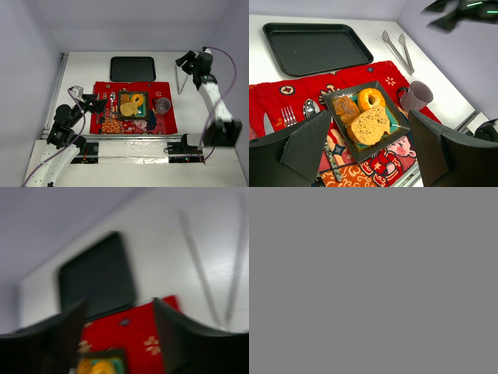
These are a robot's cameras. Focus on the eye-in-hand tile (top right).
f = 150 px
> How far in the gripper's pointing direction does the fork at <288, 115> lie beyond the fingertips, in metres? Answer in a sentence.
Measured along the approach axis, the fingertips are short of the fork at <288, 115> by 0.11 m.
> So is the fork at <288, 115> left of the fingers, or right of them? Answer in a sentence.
To bring the tool in line with the fork at <288, 115>, nudge it left.
